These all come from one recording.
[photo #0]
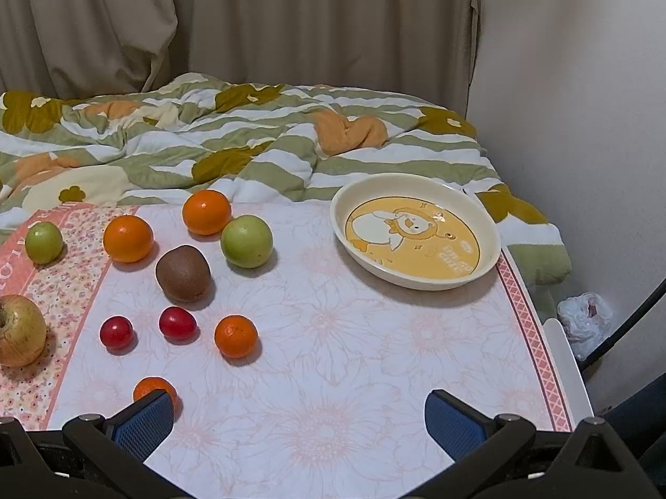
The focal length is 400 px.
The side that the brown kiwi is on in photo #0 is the left.
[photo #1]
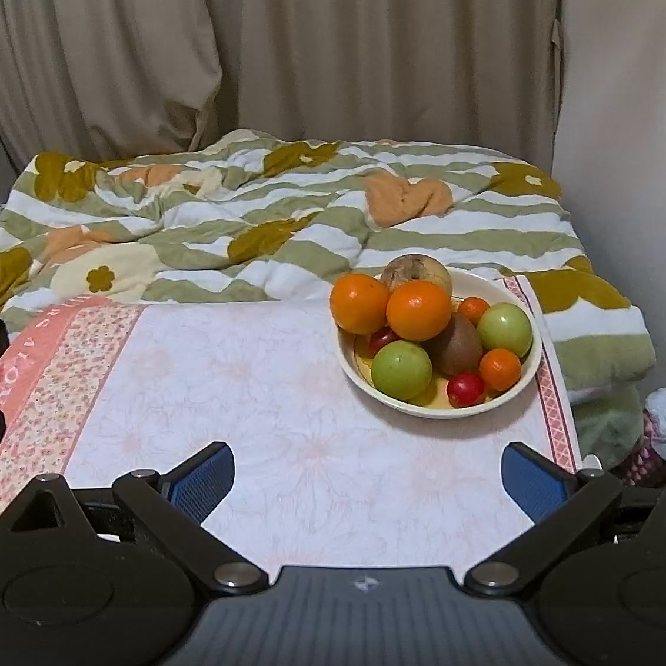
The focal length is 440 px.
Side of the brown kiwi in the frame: right.
